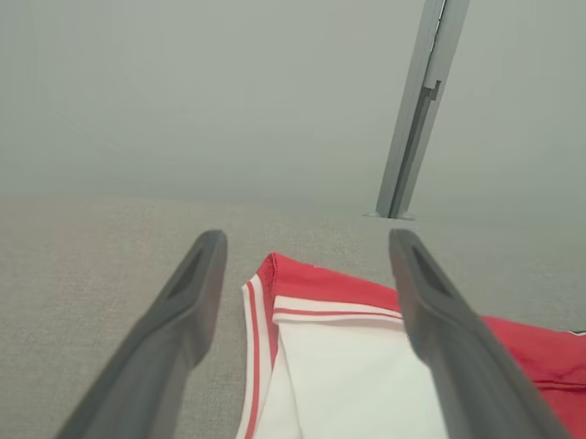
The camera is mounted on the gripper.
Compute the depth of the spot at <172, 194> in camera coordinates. ~73.9 cm
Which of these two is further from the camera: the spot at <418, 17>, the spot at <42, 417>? the spot at <418, 17>
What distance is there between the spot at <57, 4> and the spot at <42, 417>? ~59.8 cm
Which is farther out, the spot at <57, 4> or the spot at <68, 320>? the spot at <57, 4>
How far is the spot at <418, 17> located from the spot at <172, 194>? ~51.3 cm
